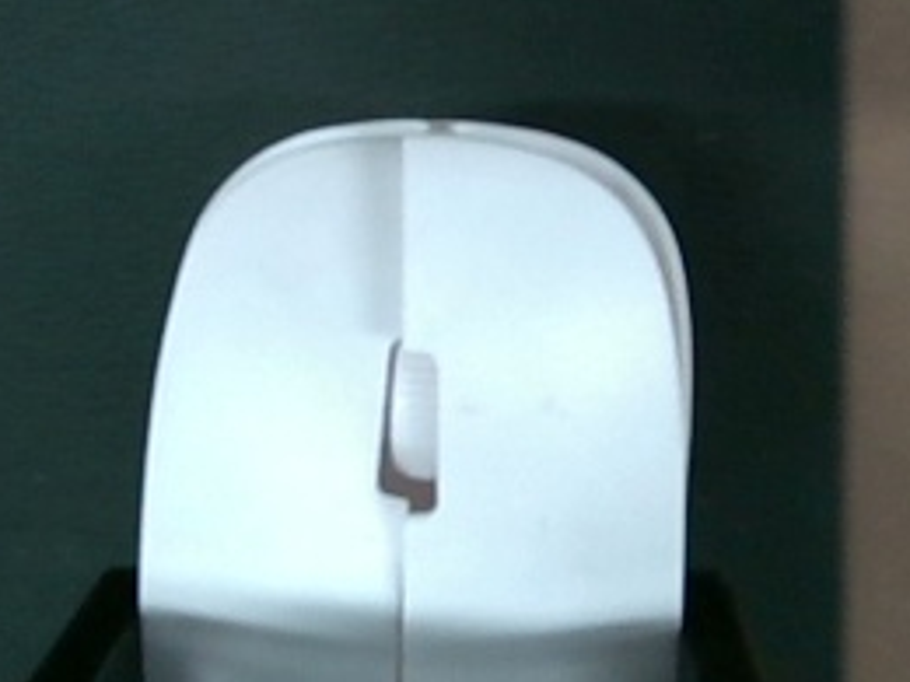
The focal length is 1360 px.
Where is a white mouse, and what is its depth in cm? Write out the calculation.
Pixel: (411, 557)
Opposite edges: (141, 559), (684, 559)
Span in pixels = 684 - 141 = 543 px
Physical span ≈ 5.4 cm
Depth = focal length · physical span / span in pixels = 1360 · 5.4 / 543 = 13.5 cm
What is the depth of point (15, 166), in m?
0.19
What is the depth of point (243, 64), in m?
0.18
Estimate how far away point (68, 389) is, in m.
0.19
